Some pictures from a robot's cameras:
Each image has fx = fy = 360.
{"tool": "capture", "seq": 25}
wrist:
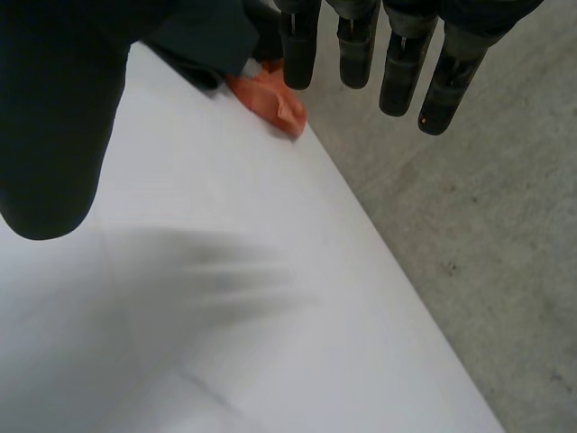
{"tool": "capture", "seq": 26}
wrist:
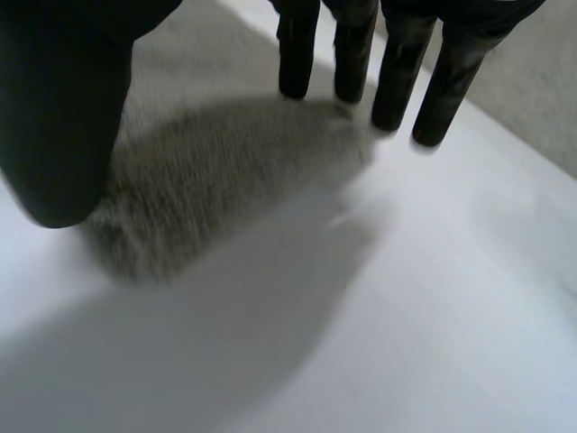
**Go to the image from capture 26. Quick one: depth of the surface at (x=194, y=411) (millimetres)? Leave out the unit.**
106

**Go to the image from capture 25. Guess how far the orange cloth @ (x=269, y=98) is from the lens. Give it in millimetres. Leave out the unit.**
513

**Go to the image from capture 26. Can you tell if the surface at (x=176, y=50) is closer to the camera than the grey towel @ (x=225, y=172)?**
no

